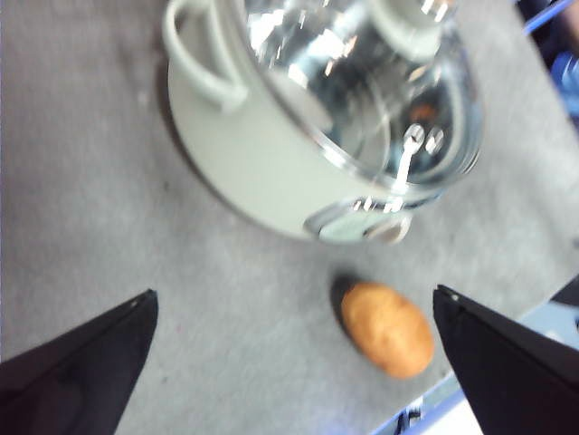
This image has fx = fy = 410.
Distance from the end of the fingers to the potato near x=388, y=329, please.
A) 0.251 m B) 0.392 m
A) 0.251 m
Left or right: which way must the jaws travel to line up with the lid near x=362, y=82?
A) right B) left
A) right
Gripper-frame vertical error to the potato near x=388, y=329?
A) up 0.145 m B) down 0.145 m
B) down 0.145 m
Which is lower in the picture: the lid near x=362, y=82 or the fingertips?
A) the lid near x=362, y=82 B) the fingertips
B) the fingertips
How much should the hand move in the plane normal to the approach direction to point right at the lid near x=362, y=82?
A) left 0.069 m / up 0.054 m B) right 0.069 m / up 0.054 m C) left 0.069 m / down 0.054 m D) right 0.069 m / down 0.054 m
B) right 0.069 m / up 0.054 m
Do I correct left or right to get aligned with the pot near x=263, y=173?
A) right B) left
B) left
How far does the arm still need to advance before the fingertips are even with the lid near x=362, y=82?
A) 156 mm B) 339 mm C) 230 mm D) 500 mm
B) 339 mm
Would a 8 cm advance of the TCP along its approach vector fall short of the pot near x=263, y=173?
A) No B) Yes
B) Yes
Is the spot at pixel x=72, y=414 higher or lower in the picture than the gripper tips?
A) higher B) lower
B) lower
